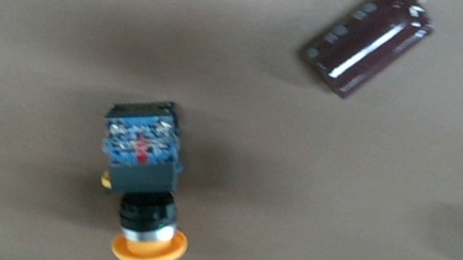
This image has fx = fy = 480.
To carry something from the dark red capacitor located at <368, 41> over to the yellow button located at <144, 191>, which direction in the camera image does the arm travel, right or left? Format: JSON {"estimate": "left"}
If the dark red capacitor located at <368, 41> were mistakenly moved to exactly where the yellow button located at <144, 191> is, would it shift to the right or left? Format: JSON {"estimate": "left"}
